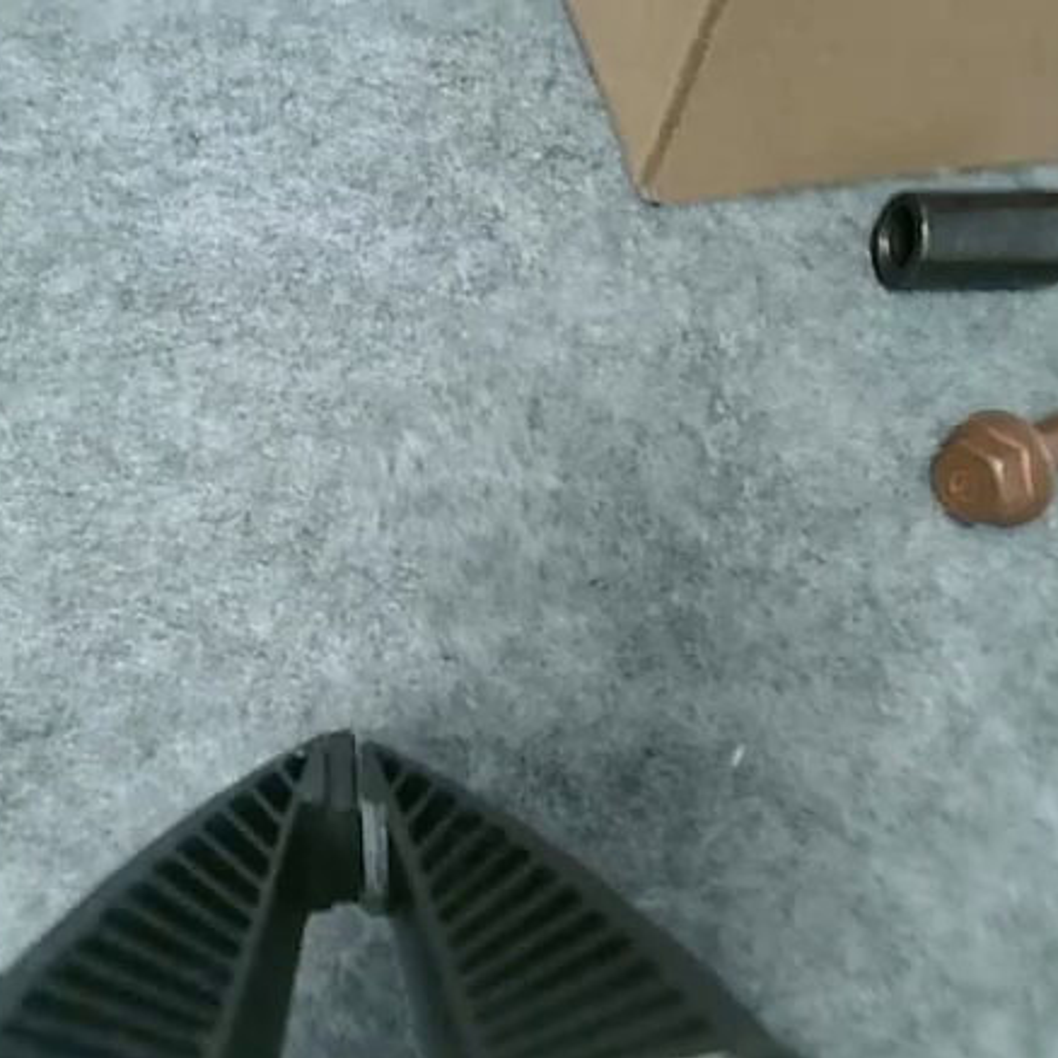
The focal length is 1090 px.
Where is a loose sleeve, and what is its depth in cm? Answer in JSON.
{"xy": [977, 242], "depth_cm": 20.4}
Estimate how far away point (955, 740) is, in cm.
17.9
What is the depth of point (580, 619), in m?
0.18
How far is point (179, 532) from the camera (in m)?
0.18
